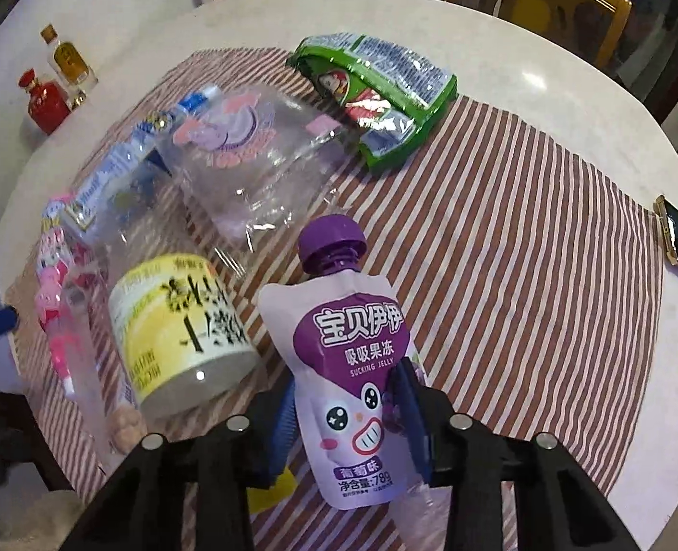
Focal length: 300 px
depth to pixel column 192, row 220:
6.9 inches.
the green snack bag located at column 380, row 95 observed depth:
5.7 inches.
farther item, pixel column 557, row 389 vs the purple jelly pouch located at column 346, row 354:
Pixel column 557, row 389.
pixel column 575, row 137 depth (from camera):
7.1 inches.
